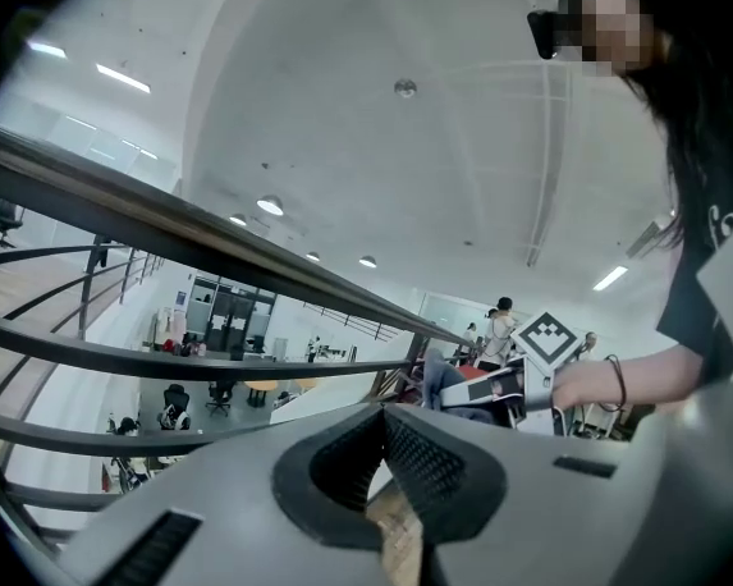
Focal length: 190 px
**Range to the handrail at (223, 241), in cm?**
27.3

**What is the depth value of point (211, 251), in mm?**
265

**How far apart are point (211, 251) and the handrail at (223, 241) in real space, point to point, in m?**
0.024

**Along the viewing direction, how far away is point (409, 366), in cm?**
97.6

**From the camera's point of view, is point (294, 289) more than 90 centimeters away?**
Nope.

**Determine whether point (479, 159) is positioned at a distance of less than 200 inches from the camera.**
Yep.

